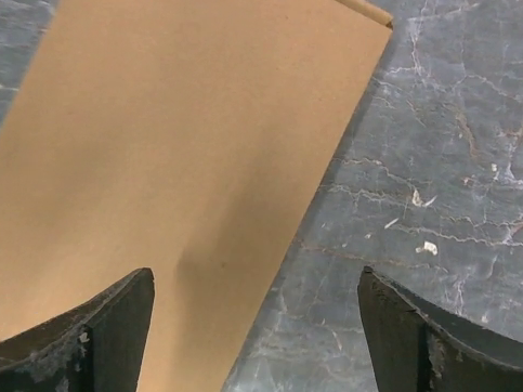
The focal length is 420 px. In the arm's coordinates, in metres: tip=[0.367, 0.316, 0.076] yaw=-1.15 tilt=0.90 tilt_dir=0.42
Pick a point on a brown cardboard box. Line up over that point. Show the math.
Brown cardboard box: pixel (187, 100)
Going straight down, the gripper lands at: (254, 273)
Error right in the image: about -0.027 m
Error up in the image: about 0.071 m
Image right, in the arm's axes = (cos(yaw), sin(yaw)) = (cos(-1.15), sin(-1.15)) = (0.408, -0.913)
Image up, in the arm's axes = (-sin(yaw), cos(yaw)) = (0.913, 0.408)
Move = error right * image right + error up * image up = -0.027 * (0.408, -0.913) + 0.071 * (0.913, 0.408) = (0.054, 0.054) m
New position = tip + move = (0.367, 0.316) + (0.054, 0.054) = (0.421, 0.370) m
Distance to move = sqrt(0.054^2 + 0.054^2) = 0.076 m
Lined up to begin with (within 0.02 m)? 0.076 >= 0.02, so no
